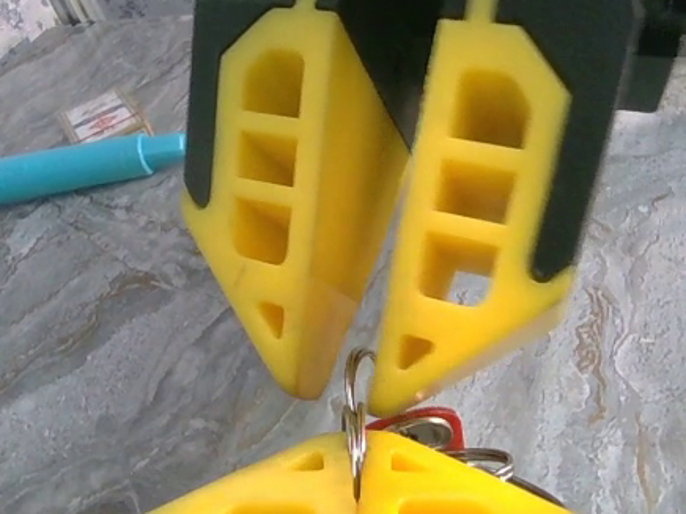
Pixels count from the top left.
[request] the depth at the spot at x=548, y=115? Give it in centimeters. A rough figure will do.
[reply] 8 cm.
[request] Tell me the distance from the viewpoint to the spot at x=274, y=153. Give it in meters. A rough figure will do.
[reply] Depth: 0.10 m.
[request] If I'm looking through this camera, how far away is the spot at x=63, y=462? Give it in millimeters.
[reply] Estimated at 307 mm.
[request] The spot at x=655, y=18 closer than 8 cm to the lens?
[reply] no
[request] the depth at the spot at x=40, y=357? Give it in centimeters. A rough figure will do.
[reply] Close to 36 cm.
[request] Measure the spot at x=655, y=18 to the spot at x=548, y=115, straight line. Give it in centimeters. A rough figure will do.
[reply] It's about 5 cm.
